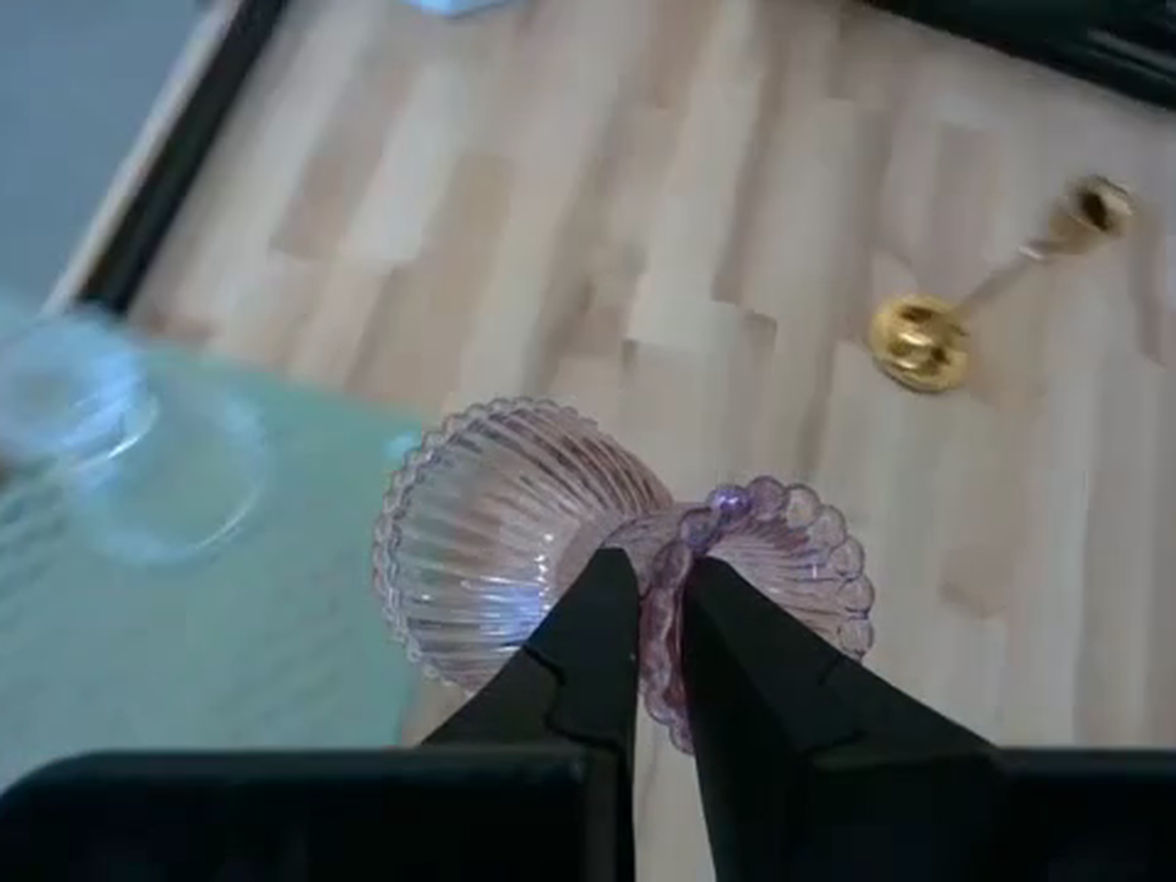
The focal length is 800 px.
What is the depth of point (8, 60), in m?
0.475
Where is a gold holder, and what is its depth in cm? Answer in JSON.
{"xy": [917, 339], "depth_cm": 50.4}
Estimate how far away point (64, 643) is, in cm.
38.9
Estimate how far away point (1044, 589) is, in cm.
47.4
